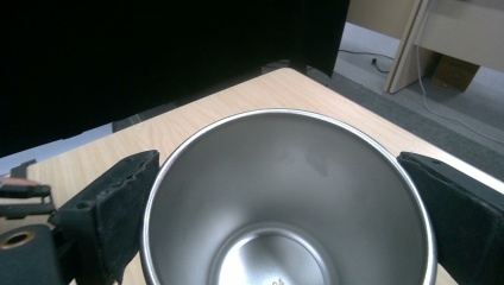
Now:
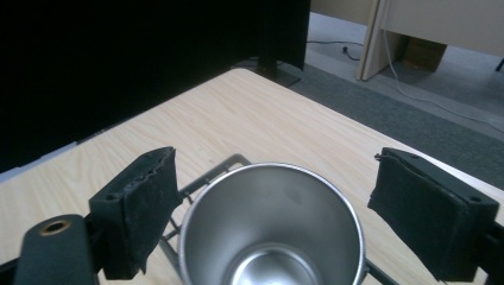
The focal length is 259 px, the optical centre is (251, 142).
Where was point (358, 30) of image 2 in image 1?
[389, 43]
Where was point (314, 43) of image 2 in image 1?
[344, 52]
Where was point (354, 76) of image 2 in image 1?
[381, 88]
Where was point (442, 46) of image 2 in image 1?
[475, 67]
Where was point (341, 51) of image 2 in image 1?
[370, 62]
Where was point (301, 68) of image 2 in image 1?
[329, 75]
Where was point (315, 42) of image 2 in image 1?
[345, 51]
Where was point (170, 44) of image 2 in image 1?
[215, 40]
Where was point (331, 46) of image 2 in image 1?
[360, 57]
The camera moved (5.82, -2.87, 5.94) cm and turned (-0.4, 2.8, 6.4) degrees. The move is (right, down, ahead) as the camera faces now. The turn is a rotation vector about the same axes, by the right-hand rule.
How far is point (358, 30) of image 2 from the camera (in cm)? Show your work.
In image 1: (389, 43)
Lens distortion: small
Corrected for the turn = (389, 43) rotated by (0.4, -2.8, -6.4) degrees = (362, 29)
Disparity in x = 362 - 358 = 4 px, too small to triangulate
Depth ≈ 221.4 cm
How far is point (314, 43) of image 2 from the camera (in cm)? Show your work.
In image 1: (344, 52)
Lens distortion: small
Corrected for the turn = (344, 52) rotated by (0.4, -2.8, -6.4) degrees = (320, 42)
Disparity in x = 320 - 314 = 6 px, too small to triangulate
Depth ≈ 209.2 cm
